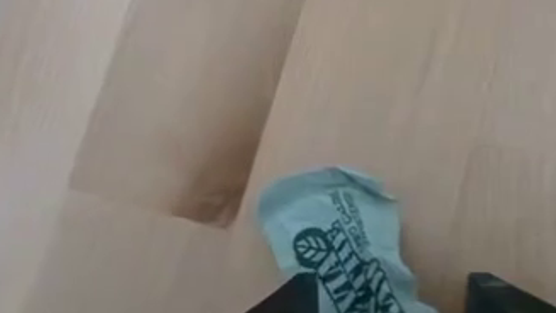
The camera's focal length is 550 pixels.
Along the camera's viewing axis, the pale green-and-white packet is eleven centimetres out.
